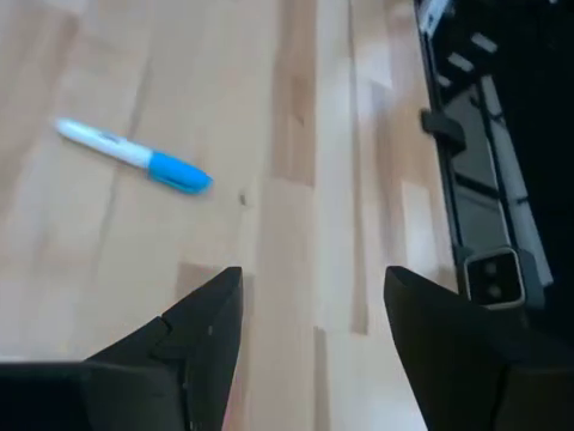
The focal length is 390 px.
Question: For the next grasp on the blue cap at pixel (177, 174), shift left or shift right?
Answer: left

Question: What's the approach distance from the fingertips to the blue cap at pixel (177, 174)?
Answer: 5.0 inches

